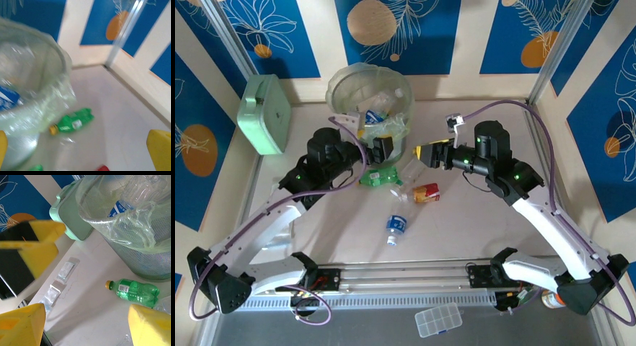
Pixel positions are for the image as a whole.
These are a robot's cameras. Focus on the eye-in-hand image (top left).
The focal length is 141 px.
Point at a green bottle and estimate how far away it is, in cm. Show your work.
Position in the image: (72, 121)
Opposite edges: (49, 131), (92, 114)
Size in pixels = √((92 - 49)² + (131 - 114)²) = 46 px
Real size ≈ 15.7 cm
Distance = focal length · real size / size in pixels = 141 · 15.7 / 46 = 48.1 cm
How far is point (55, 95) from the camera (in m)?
0.190
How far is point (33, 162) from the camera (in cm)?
37.4
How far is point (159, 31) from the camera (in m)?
0.656
